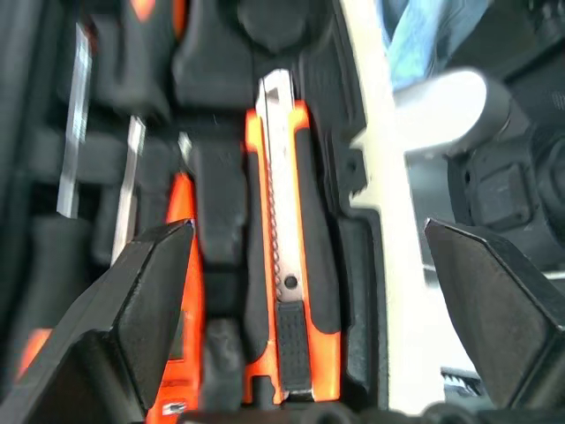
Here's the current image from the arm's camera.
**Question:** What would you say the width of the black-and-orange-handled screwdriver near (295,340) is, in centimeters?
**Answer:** 3.3 cm

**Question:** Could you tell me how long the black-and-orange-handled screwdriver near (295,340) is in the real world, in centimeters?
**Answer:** 13.8 cm

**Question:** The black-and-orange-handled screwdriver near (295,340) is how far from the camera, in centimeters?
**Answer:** 13.2 cm

